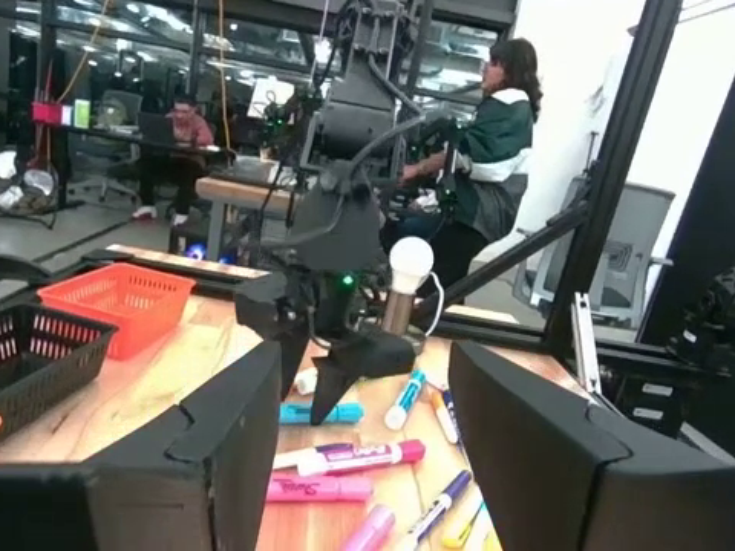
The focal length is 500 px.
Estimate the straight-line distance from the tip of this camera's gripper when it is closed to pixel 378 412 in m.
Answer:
0.43

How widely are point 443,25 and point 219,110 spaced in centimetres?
205.0

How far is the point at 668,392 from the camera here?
2.658 feet

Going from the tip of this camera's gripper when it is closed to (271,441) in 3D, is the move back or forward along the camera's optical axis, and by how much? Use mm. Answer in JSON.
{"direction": "back", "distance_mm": 18}

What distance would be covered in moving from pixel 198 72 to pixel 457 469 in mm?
4300

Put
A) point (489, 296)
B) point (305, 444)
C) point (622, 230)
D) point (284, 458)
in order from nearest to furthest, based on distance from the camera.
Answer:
point (284, 458) < point (305, 444) < point (622, 230) < point (489, 296)

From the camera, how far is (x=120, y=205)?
4.47 m

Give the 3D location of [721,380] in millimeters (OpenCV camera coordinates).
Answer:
(552, 165, 819)

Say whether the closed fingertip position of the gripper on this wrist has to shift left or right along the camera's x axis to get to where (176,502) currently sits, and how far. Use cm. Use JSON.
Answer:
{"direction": "left", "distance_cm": 2.0}

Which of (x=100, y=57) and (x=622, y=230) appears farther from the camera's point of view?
(x=100, y=57)

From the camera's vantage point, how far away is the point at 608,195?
0.72 meters

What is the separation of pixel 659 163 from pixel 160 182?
12.805 ft

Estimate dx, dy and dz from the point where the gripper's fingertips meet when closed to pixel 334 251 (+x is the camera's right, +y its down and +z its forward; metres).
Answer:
(-0.025, -0.037, 0.247)

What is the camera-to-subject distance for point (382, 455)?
1.415 feet

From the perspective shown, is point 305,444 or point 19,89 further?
point 19,89

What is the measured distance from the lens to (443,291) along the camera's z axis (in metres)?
0.76

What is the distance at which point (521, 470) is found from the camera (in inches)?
3.10

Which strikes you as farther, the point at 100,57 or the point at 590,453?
the point at 100,57

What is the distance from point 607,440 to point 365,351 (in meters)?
0.33

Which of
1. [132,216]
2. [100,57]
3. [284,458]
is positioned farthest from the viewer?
[132,216]

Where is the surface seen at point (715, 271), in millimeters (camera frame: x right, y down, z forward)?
(1649, -17, 2491)

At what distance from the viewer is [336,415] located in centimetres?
47.4

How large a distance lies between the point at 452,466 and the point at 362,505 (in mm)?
112

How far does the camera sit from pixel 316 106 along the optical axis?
16.12 inches

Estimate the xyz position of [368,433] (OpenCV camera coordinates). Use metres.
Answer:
(0.000, 0.152, 0.475)

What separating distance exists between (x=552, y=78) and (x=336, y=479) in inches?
171.80

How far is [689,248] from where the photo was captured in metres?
2.68
